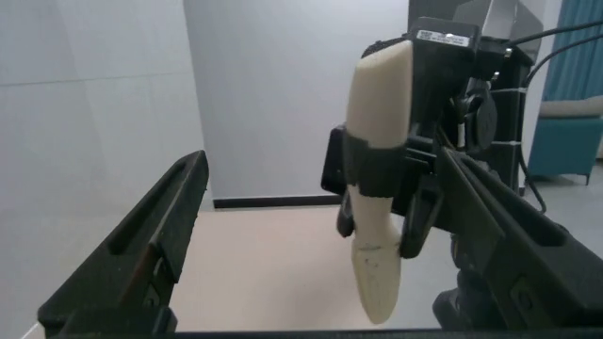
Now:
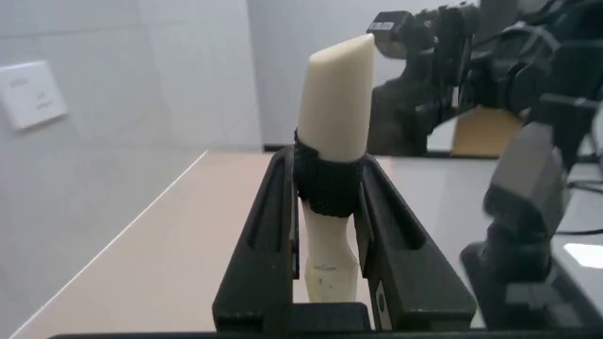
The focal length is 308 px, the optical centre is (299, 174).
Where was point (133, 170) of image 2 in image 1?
[49, 253]
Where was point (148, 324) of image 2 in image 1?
out of view
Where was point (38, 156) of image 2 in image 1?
out of view
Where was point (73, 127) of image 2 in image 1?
out of view
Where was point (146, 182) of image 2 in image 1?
[67, 265]
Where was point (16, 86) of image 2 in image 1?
out of view
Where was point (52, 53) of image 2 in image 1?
out of view
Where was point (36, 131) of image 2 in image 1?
out of view
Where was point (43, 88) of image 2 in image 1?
out of view
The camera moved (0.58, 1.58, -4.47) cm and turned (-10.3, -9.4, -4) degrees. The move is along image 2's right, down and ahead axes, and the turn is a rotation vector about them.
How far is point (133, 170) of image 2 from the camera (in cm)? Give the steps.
In image 1: (49, 253)
Lens distortion: small
Corrected for the turn = (49, 253) rotated by (10.3, 9.4, 4) degrees = (126, 177)
Shift in x = 126 - 133 = -7 px, too small to triangulate
Estimated depth ≈ 71.2 cm
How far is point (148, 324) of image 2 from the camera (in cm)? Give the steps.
In image 1: out of view, so can't triangulate
Estimated depth ≈ 45.4 cm
